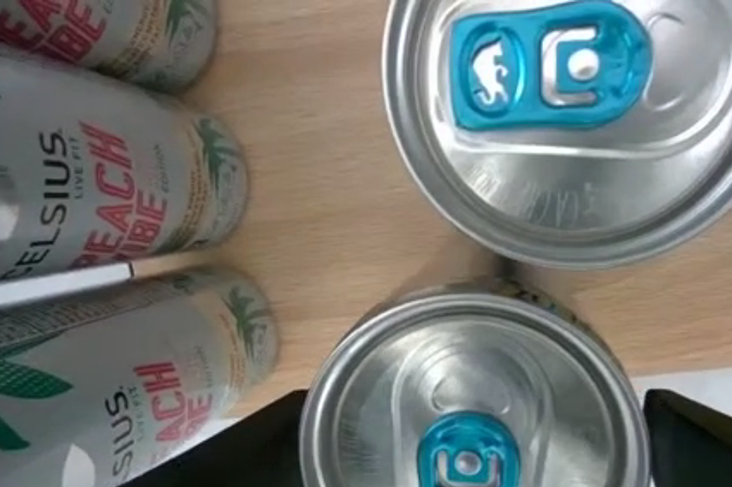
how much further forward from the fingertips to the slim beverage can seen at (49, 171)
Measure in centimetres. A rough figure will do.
2 cm
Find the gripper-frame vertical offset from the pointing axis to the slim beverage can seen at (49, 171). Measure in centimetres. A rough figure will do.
up by 4 cm
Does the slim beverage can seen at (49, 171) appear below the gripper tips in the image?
no
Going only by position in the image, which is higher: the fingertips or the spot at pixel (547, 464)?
the fingertips
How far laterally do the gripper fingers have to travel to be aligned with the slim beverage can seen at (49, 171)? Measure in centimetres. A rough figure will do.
left by 9 cm
